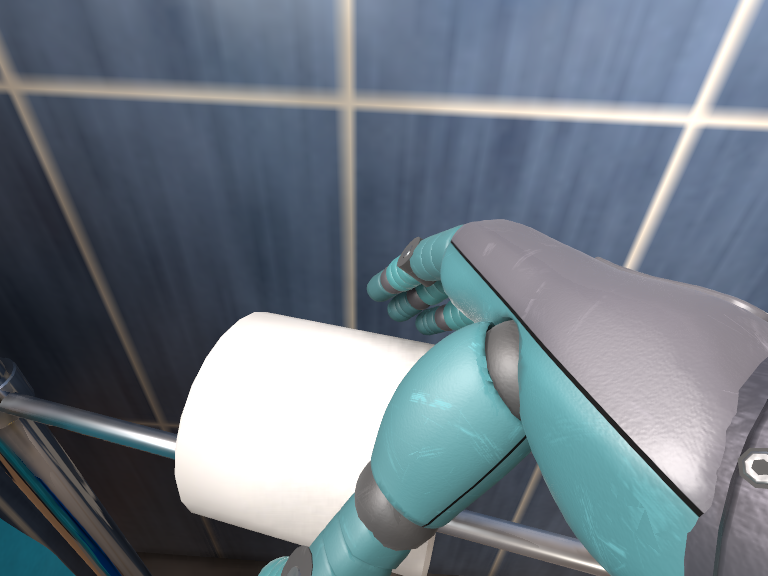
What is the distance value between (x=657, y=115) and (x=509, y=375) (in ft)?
1.102

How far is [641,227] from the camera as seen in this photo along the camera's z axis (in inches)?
14.51

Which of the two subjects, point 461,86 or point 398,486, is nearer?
point 398,486

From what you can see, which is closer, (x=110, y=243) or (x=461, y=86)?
(x=461, y=86)

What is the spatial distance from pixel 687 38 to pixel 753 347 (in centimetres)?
33.5

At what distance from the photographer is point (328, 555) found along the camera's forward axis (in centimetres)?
9.9

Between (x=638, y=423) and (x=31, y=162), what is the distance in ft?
1.577

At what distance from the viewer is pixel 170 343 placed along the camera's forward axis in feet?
1.586

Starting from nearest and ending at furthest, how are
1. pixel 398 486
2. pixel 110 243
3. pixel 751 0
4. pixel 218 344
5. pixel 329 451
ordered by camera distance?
pixel 398 486 < pixel 329 451 < pixel 218 344 < pixel 751 0 < pixel 110 243

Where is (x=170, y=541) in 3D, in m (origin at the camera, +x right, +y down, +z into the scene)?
(-0.411, 0.489, 0.792)

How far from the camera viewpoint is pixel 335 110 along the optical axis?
1.066ft

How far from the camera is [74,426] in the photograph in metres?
0.239

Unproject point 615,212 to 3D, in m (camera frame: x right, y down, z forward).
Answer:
(0.204, -0.066, 0.362)

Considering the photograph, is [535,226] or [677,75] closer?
[677,75]

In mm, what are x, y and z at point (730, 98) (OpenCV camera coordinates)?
(258, -141, 306)

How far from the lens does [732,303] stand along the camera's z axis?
6.5 centimetres

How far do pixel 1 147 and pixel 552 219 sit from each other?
48.7 cm

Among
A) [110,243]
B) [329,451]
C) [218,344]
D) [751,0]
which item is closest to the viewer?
[329,451]

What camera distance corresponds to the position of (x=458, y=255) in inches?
4.61

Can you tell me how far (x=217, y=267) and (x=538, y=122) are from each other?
12.78 inches

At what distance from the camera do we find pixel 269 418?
14.6 cm

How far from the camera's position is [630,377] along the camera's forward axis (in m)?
0.057

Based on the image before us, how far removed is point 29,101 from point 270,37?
8.28 inches
